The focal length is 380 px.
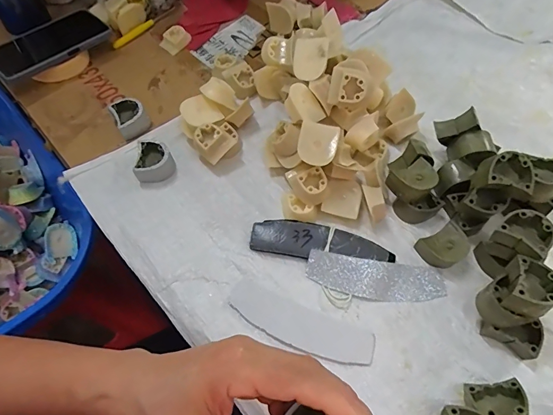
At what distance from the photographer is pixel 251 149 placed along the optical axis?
500 mm

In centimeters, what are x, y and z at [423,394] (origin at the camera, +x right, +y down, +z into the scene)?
(13.7, 17.4, 35.3)

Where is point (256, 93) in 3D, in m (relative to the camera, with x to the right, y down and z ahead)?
(-0.028, -0.163, 0.542)

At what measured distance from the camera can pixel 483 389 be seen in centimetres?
33.4

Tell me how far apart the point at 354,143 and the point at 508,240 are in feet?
0.626

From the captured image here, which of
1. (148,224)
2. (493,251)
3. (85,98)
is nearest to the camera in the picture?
(493,251)

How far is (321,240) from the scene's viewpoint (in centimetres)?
41.9

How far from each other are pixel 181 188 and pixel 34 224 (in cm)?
28.4

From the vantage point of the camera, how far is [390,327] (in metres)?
0.382

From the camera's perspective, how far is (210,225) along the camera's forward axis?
43.8cm

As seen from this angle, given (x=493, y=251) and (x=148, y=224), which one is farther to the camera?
(x=148, y=224)

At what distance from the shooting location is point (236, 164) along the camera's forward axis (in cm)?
48.6

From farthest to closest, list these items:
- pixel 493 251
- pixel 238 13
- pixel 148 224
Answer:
pixel 238 13, pixel 148 224, pixel 493 251

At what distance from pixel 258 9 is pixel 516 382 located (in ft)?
2.102

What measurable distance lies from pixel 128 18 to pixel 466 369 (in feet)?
2.154

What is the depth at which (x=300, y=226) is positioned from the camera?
0.429 m

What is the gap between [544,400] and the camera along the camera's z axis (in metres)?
0.348

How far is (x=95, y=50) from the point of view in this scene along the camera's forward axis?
0.573 meters

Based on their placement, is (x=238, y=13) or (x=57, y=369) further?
(x=238, y=13)

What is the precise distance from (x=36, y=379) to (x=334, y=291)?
0.878 ft

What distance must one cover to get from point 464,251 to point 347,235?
0.122m

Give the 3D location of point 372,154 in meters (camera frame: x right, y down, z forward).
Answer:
(0.121, -0.066, 0.474)
